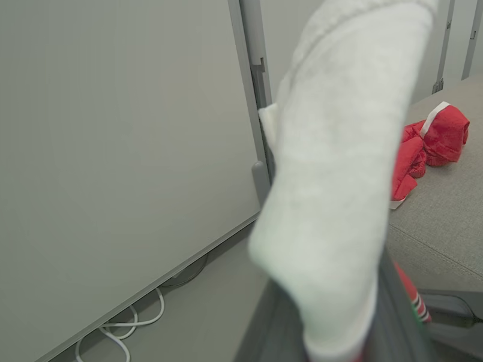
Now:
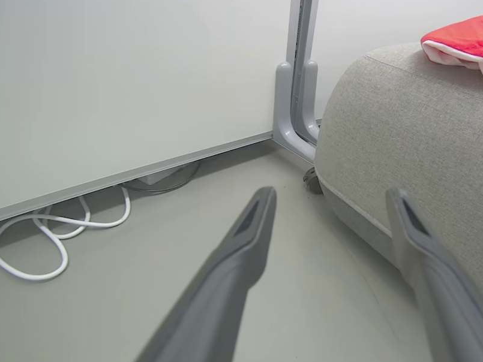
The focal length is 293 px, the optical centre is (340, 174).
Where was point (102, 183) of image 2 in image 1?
[141, 292]
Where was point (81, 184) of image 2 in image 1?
[128, 298]
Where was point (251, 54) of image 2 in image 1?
[229, 168]
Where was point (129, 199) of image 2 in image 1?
[162, 296]
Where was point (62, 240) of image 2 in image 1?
[122, 340]
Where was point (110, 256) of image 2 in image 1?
[157, 346]
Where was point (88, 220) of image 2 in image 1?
[136, 320]
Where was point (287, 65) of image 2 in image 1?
[260, 163]
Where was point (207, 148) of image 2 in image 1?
[211, 243]
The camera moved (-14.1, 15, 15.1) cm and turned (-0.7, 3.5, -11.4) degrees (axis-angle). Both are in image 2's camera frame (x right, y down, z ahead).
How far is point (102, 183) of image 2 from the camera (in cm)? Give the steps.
In image 1: (141, 292)
Lens distortion: too large to triangulate
Depth by eye ~ 47.3 cm
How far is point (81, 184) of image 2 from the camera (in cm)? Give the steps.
In image 1: (128, 298)
Lens distortion: too large to triangulate
Depth by eye ~ 44.9 cm
